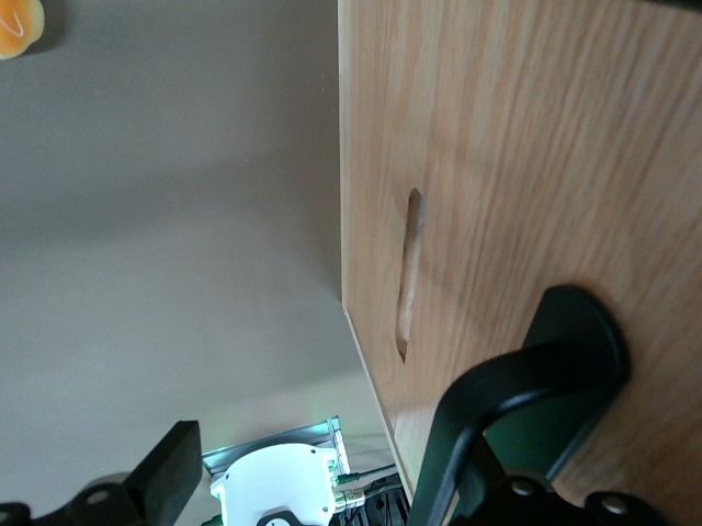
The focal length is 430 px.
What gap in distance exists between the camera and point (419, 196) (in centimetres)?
20.6

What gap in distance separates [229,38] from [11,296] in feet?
0.909

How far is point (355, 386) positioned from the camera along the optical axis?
1.883 feet

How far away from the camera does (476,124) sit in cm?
14.6

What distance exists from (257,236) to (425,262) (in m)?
0.205

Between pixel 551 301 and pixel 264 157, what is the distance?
26.7cm

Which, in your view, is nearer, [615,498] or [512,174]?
[615,498]

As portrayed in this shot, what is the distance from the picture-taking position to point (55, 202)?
1.021 feet

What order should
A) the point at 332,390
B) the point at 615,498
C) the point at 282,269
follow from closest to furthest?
the point at 615,498
the point at 282,269
the point at 332,390

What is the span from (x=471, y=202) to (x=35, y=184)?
30.6 centimetres

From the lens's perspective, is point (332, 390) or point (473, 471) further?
point (332, 390)

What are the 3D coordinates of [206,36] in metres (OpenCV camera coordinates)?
(-0.095, -0.149, 0.271)

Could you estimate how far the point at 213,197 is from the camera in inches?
13.50

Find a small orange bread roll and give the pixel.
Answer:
(17, 27)

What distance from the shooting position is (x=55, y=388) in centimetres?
42.9

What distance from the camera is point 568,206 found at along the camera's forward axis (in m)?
0.109

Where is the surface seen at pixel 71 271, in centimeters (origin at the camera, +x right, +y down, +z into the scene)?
(-23.4, 0.2, 35.0)

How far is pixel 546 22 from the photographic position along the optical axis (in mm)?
106
